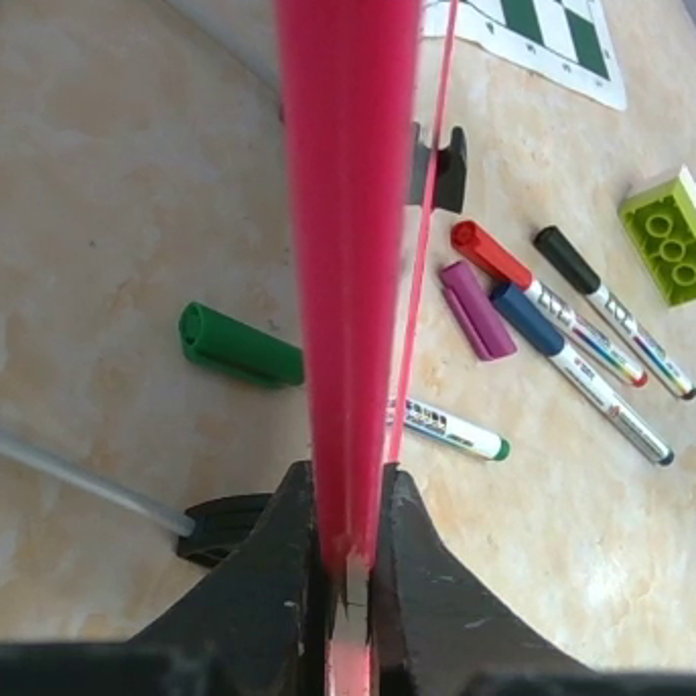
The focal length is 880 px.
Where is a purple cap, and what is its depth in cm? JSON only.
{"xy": [479, 319], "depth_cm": 33.6}
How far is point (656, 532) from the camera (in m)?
0.411
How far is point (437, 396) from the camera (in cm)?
31.4
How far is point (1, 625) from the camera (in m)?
0.184
